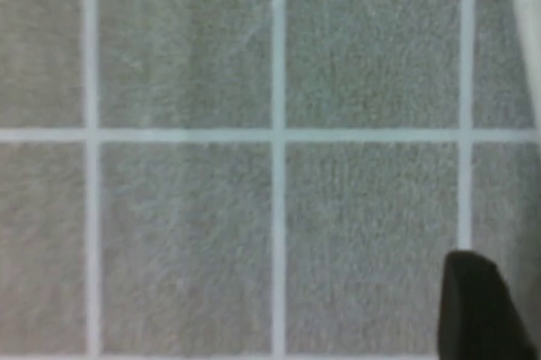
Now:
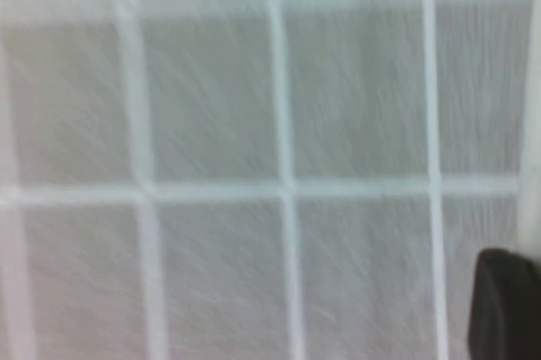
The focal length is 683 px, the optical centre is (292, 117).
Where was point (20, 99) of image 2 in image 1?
out of view
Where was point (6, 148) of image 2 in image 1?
out of view
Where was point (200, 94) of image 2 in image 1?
out of view
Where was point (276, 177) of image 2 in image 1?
out of view
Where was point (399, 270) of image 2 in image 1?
[233, 20]
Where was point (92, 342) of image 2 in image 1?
out of view
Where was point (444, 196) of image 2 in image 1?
out of view
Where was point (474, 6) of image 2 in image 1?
out of view
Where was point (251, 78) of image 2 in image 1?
out of view
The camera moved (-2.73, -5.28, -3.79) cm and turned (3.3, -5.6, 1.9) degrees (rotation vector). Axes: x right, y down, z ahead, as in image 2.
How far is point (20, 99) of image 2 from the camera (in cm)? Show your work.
Match in image 1: out of view, so can't triangulate
Depth ≈ 19.4 cm
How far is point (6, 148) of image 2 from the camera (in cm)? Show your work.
Match in image 1: out of view, so can't triangulate
Depth ≈ 19.5 cm
